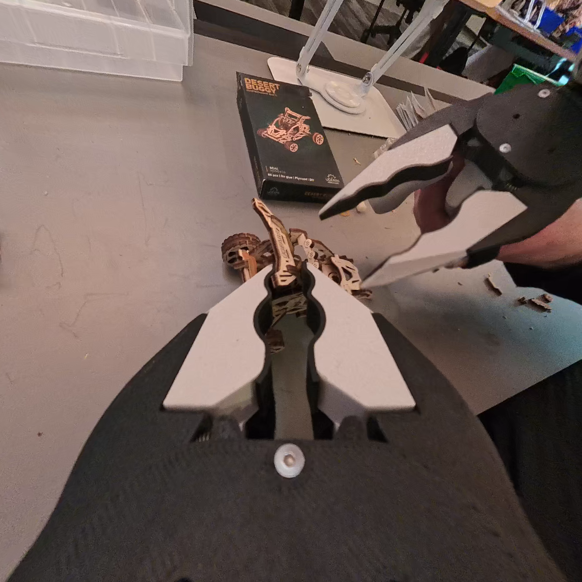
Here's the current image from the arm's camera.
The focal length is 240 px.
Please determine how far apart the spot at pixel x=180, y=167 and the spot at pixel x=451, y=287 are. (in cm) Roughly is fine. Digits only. 32
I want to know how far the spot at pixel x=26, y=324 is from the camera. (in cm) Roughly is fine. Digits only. 15
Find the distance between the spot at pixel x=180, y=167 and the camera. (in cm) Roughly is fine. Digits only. 24
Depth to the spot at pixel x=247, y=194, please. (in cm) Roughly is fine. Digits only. 25
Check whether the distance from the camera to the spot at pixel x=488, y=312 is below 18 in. Yes
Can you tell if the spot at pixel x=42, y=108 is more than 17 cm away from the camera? Yes
